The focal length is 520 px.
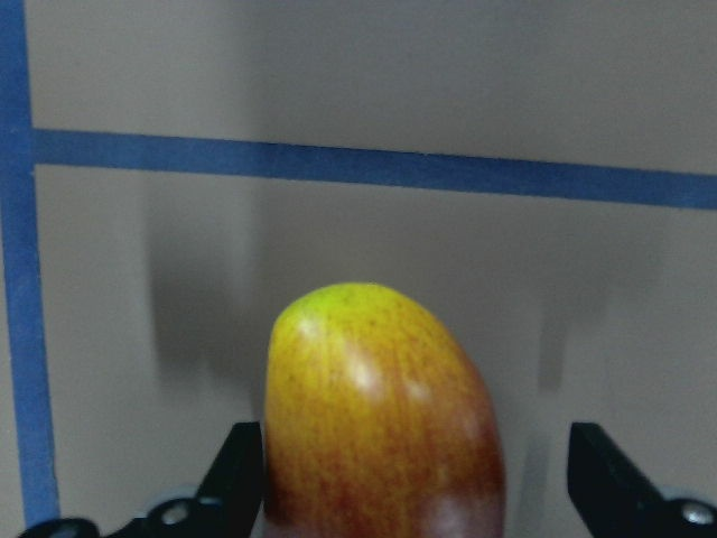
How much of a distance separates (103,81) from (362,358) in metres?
0.109

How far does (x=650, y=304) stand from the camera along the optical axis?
0.173m

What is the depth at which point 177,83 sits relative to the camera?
15.1 centimetres

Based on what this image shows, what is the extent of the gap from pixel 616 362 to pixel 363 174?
106mm

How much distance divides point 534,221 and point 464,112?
1.60 inches

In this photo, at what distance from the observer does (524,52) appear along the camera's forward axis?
0.498 ft

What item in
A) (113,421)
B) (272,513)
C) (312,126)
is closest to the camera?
(272,513)

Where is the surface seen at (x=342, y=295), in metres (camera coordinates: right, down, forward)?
(-0.007, 0.008, 0.145)

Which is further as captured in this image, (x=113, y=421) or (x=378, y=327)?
(x=113, y=421)

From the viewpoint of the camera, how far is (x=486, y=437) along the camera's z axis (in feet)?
0.453

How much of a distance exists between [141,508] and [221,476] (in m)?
0.098

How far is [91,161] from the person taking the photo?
0.513 feet

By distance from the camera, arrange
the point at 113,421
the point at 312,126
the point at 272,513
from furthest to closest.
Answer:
the point at 113,421
the point at 312,126
the point at 272,513

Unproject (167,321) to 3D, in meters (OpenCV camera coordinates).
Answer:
(-0.065, 0.017, 0.169)

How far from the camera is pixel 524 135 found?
15.8 cm

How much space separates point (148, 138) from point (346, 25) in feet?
0.219

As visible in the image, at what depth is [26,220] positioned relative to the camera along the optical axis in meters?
0.159

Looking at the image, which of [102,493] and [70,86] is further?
[102,493]

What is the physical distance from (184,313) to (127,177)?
4.5 centimetres

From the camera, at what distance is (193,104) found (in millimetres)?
153

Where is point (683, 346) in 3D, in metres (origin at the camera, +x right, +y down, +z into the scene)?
(0.107, 0.027, 0.177)

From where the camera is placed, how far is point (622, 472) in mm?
114
